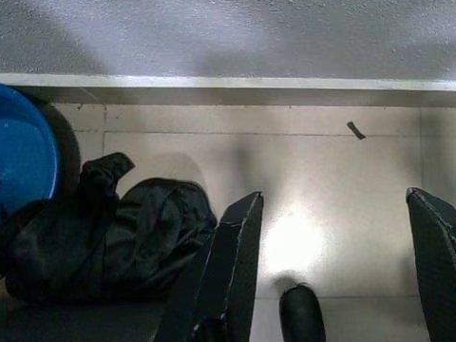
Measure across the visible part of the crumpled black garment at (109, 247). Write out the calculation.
Actual size: about 19.7 cm
Opposite edges: (70, 194), (146, 298)
Apparent size = sqrt((146 - 70)^2 + (298 - 194)^2) = 129 px
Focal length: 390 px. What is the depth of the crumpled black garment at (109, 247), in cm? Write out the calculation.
Distance from the camera = focal length * actual size / apparent size = 390 * 19.7 / 129 = 59.6 cm
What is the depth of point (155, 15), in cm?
41.2
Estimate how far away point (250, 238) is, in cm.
9.6
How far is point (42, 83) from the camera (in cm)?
59.1
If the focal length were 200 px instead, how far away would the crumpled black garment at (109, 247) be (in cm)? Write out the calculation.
Distance from the camera = focal length * actual size / apparent size = 200 * 19.7 / 129 = 30.5 cm
